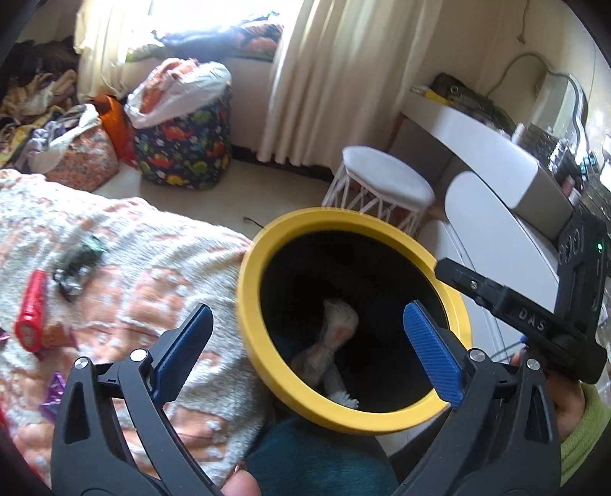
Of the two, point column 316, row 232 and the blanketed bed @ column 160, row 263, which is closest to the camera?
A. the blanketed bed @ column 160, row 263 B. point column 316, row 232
A. the blanketed bed @ column 160, row 263
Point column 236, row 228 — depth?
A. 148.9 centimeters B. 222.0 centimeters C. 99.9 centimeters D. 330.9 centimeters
C. 99.9 centimeters
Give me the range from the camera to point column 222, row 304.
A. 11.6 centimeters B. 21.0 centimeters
B. 21.0 centimeters
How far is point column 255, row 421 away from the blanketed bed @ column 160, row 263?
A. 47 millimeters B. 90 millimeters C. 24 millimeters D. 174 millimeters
D. 174 millimeters
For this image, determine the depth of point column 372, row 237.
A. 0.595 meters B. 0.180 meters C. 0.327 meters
C. 0.327 meters
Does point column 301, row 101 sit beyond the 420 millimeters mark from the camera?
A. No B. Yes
B. Yes
